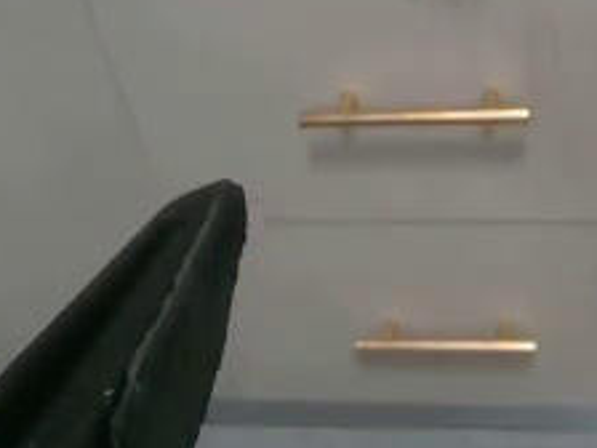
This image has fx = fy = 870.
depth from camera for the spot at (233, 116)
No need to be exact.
659 millimetres
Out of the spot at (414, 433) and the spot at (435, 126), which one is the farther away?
the spot at (414, 433)
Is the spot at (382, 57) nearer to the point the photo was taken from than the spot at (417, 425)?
yes
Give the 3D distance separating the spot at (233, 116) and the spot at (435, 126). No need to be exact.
151 millimetres
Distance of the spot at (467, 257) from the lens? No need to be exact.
689 millimetres
